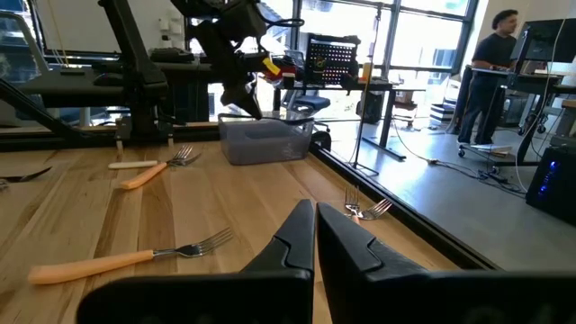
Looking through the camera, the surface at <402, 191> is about 2.50 m away.
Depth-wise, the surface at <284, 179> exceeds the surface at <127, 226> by 0.18 m.
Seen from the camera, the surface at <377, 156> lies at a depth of 3.31 m.
